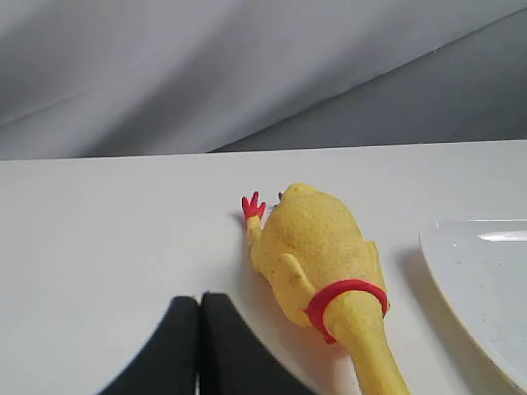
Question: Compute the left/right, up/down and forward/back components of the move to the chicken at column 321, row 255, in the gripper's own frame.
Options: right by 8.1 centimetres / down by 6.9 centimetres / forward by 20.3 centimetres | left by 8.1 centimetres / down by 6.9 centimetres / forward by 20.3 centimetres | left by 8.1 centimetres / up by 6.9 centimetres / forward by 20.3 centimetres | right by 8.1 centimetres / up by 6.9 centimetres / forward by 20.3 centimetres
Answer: right by 8.1 centimetres / down by 6.9 centimetres / forward by 20.3 centimetres

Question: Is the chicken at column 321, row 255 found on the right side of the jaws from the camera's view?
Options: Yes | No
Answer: Yes

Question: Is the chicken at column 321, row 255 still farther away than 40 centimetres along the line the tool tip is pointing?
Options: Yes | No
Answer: No

